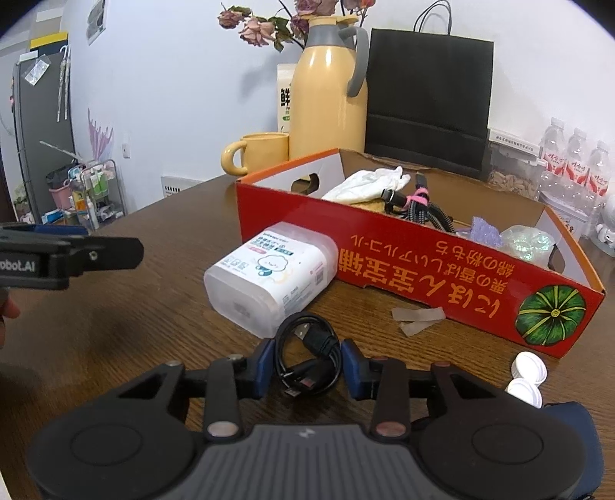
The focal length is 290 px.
1. Depth comparison between point (90, 340) and point (258, 371): which is farther?
point (90, 340)
2. Depth comparison between point (389, 414) and point (419, 122): which is farther?
point (419, 122)
3. Depth comparison between point (206, 90) and point (495, 72): which is farther?
point (206, 90)
4. Checking: how far is point (333, 81) from my camera right now? Answer in centimeters.
37.8
5. Point (419, 122) is how far from point (495, 72)? Answer in centimeters.
24.4
6. How far is point (206, 90) from point (90, 340)? Answer in centimeters.
95.4
